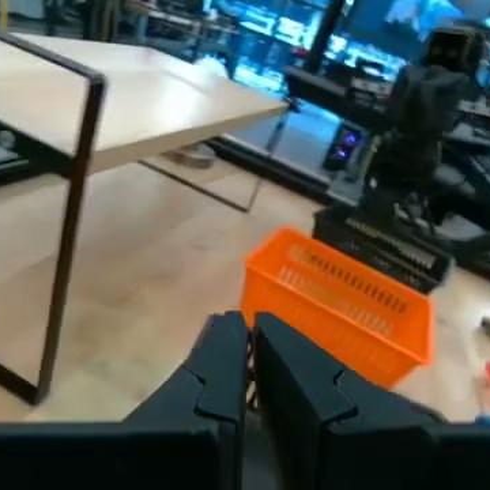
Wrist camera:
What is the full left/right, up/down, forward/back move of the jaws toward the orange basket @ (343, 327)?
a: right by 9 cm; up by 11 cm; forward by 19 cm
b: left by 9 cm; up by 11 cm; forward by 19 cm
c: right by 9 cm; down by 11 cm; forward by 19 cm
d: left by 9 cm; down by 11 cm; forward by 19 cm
c: right by 9 cm; down by 11 cm; forward by 19 cm

